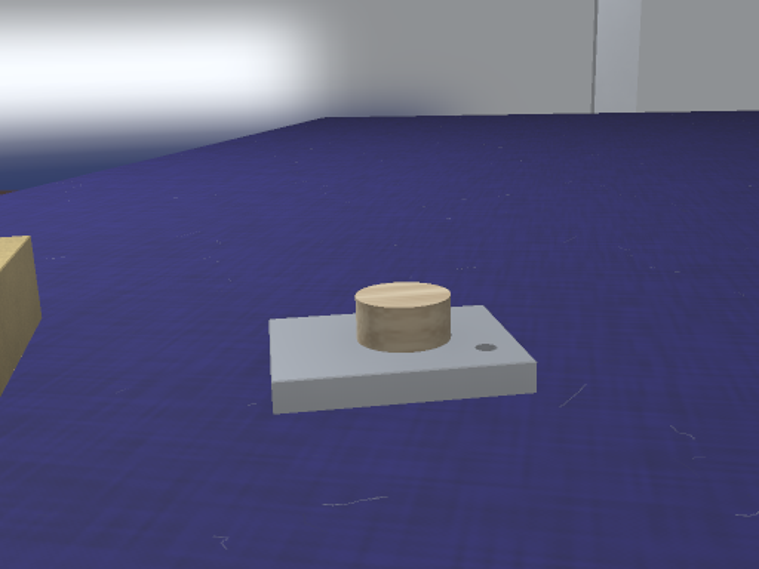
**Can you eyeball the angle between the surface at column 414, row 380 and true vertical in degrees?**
Approximately 1°.

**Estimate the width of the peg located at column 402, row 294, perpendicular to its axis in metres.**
Approximately 0.035 metres.

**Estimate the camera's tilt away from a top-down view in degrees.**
Approximately 75°.

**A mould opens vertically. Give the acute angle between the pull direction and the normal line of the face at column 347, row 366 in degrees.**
Approximately 0°.

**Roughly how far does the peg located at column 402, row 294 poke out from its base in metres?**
Approximately 0.016 metres.

